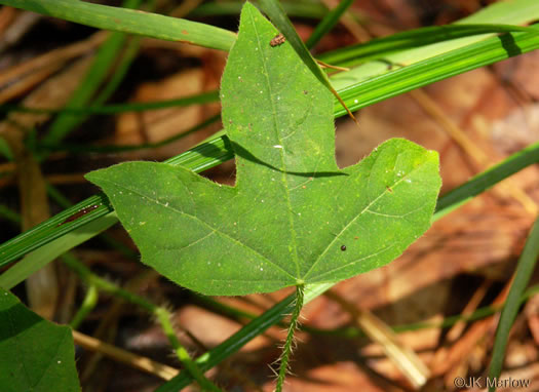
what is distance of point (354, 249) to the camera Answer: 15.4 cm
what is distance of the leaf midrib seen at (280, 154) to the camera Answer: 15.0 cm
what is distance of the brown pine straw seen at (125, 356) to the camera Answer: 20.0 cm
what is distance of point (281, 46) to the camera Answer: 14.8 cm
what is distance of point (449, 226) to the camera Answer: 24.9 cm
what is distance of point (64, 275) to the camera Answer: 22.6 cm
